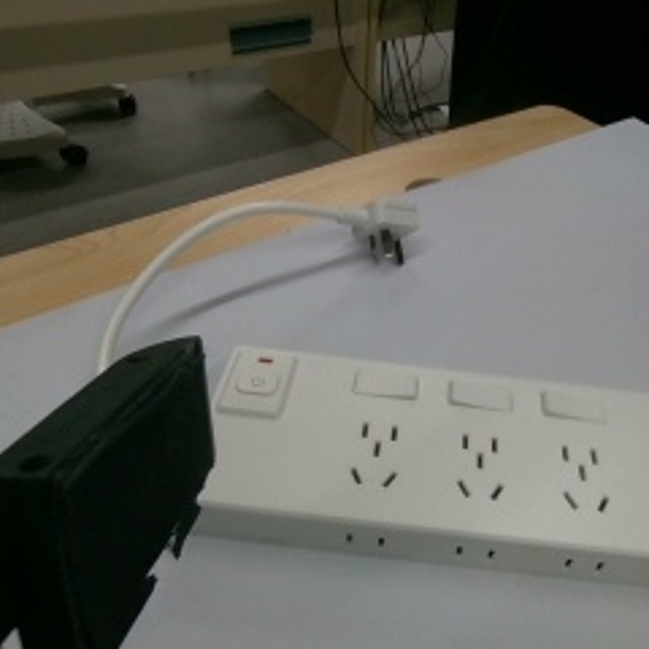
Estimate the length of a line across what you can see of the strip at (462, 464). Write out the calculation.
Physical size ≈ 8.7 cm
Endpoints: (451, 562), (474, 374)
Apparent size = √((474 - 451)² + (562 - 374)²) = 189 px
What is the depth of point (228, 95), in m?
2.050
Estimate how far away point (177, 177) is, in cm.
164.0
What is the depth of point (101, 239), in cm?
41.0
